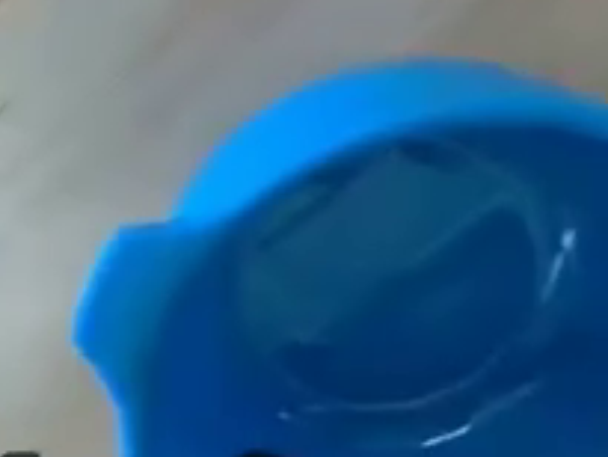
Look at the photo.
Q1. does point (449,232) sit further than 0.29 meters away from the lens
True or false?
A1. False.

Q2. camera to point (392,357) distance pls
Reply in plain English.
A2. Point (392,357) lies at roughly 0.157 meters from the camera.

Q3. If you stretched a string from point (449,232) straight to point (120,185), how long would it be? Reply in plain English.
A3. Going straight from point (449,232) to point (120,185) covers 0.049 meters.

